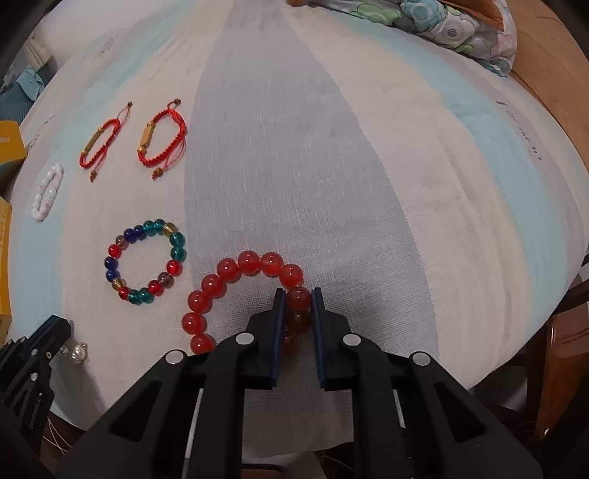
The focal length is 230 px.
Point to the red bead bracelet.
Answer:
(248, 261)

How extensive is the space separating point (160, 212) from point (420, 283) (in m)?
0.184

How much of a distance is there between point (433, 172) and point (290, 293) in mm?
153

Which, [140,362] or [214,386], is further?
[140,362]

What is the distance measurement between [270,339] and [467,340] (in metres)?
0.141

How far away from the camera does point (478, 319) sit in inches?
4.86

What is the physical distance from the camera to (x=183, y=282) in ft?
0.410

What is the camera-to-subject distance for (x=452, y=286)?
0.432ft

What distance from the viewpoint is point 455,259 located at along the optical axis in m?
0.138

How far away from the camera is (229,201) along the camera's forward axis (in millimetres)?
144

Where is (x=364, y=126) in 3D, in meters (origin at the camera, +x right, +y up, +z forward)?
(0.056, 0.099, 0.176)

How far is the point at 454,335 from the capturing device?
12.0cm

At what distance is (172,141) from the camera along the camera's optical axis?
0.158m

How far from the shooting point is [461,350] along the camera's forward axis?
11.6 cm

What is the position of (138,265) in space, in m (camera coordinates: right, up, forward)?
(-0.111, -0.018, 0.126)

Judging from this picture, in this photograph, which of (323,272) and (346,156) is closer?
(323,272)

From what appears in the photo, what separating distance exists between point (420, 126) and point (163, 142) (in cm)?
24.5

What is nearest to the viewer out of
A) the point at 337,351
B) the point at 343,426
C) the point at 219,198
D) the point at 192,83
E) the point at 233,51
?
the point at 337,351
